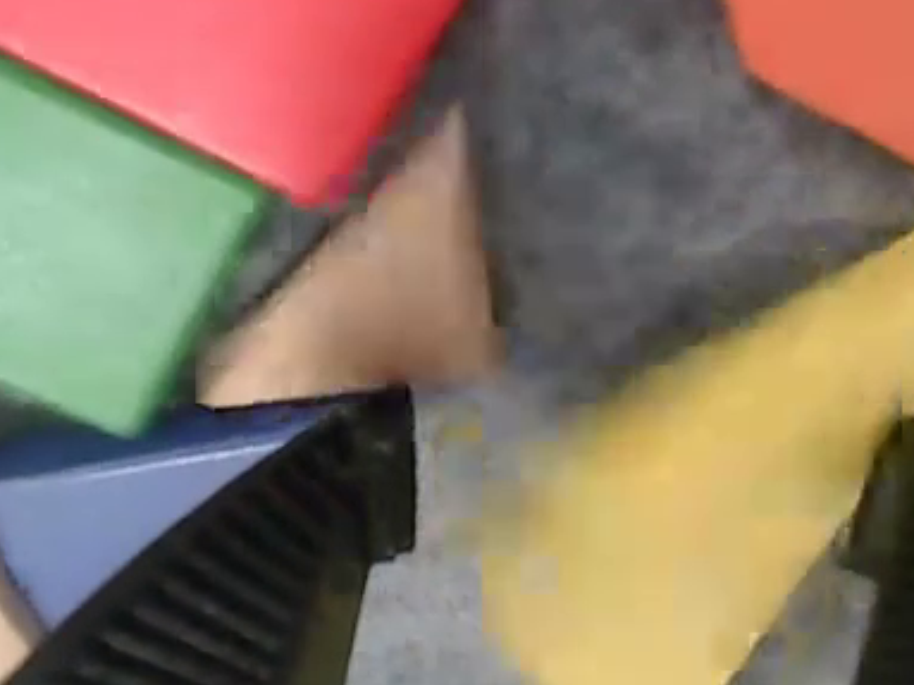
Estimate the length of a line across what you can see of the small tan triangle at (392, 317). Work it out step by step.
Actual size: about 2.3 cm
Edge pixels: (320, 245), (456, 381)
Size in the image = sqrt((456 - 320)^2 + (381 - 245)^2) = 192 px
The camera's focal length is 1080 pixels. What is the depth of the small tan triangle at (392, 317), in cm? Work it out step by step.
Depth = focal length * actual size / size in the image = 1080 * 2.3 / 192 = 12.9 cm
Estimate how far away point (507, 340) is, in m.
0.121
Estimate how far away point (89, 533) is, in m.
0.129
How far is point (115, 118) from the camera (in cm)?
10.6
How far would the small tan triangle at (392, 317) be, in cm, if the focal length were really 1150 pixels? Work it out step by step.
Depth = focal length * actual size / size in the image = 1150 * 2.3 / 192 = 13.8 cm
